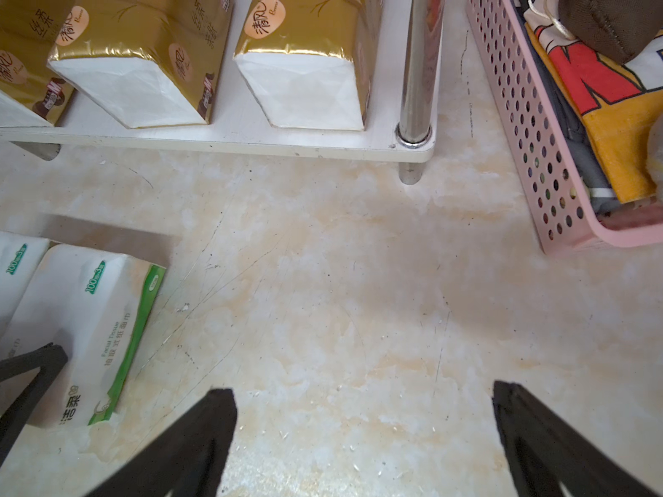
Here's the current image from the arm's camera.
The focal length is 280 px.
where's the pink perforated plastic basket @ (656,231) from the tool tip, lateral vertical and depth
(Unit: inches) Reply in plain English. The displacement from the fingertips to the pink perforated plastic basket @ (656,231) in the end-effector frame is 7.5 in to the right, 0.6 in up and 4.3 in forward.
